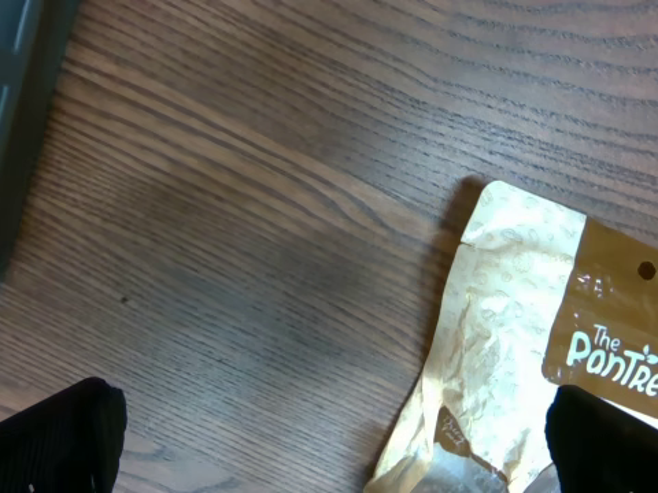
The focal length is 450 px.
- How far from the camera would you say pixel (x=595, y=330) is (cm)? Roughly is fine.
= 17
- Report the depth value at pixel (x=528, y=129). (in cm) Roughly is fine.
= 19
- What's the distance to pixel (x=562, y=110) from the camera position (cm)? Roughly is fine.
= 19
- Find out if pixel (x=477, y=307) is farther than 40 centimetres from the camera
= No
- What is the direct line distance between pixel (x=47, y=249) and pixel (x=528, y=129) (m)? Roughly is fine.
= 0.22
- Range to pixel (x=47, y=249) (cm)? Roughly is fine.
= 21
